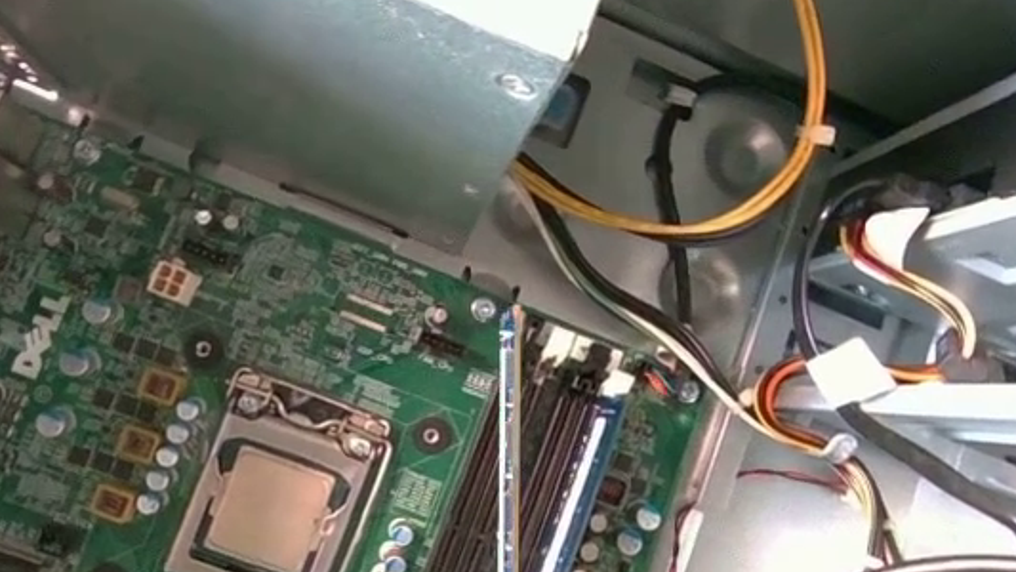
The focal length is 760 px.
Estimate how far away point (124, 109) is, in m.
0.225
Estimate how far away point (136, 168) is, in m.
0.233
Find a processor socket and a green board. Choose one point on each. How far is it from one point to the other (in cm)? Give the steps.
Processor socket: at (284, 496), depth ≈ 22.7 cm
Green board: at (305, 304), depth ≈ 23.7 cm
Difference across the image ≈ 5.8 cm
Depth difference = 23.7 − 22.7 = 1.0 cm
Straight-line distance = √(difference across the image² + depth difference²) = √(5.8² + 1.0²) = 5.9 cm
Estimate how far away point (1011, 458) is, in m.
0.220
